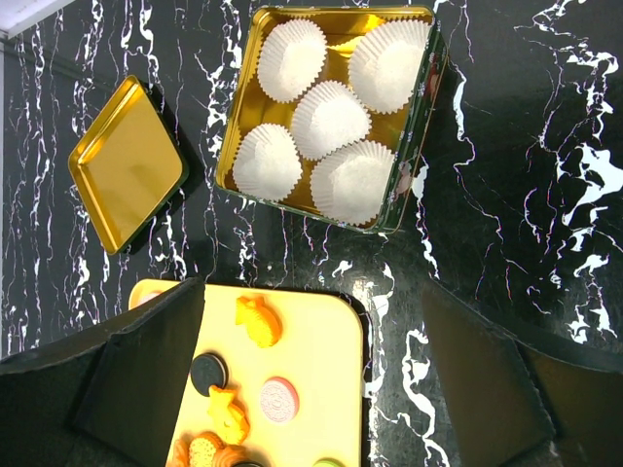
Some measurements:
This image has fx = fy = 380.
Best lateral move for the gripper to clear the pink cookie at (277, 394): right.
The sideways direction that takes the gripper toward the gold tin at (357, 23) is right.
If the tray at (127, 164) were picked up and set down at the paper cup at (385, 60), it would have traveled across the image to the right.
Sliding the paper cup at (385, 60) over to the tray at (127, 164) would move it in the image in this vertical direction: down.
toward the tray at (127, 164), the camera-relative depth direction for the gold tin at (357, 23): farther
